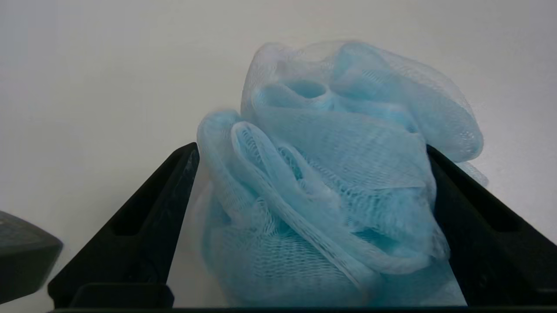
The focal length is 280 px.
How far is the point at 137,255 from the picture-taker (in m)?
0.068

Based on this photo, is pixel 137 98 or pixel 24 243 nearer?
pixel 24 243

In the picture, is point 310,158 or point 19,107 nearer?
point 310,158

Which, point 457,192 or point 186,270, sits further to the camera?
point 186,270

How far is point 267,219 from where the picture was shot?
3.51 inches

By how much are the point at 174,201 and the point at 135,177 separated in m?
0.132

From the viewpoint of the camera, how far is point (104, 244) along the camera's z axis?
70mm

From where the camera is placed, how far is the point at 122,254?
0.221 ft

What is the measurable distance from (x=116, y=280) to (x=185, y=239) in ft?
0.449

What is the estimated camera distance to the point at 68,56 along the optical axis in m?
0.226

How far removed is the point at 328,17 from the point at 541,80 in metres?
0.163

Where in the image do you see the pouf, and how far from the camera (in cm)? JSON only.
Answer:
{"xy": [330, 182], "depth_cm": 8.9}

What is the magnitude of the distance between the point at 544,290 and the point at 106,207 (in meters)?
0.228

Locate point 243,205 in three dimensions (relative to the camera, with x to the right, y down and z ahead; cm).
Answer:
(-1.1, 1.7, 9.4)

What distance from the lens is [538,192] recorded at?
19.1cm

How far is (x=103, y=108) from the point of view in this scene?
21.5 cm

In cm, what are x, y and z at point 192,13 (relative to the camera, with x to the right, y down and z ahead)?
(-6.8, -11.6, 22.8)

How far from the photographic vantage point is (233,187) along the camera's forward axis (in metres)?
0.096
